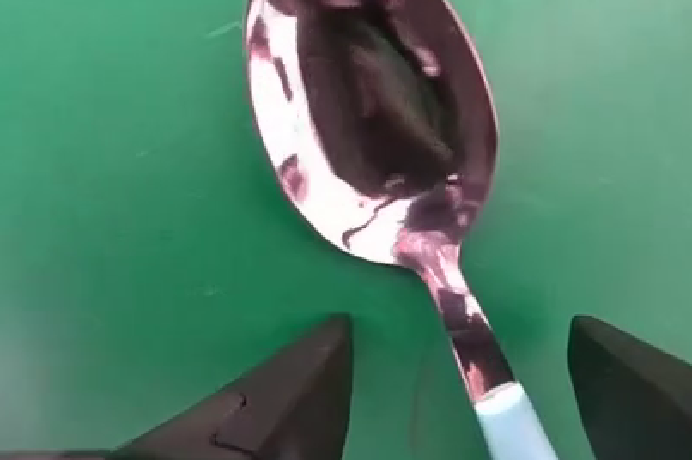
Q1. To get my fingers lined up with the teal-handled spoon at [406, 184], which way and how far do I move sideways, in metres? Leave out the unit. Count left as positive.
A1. 0.011

